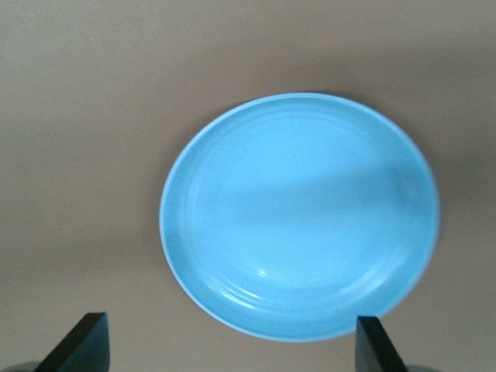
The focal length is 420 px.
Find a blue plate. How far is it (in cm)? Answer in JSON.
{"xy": [298, 209], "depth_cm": 31.8}
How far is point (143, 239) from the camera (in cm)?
33.1
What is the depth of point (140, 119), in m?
0.30
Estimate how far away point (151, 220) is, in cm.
32.5
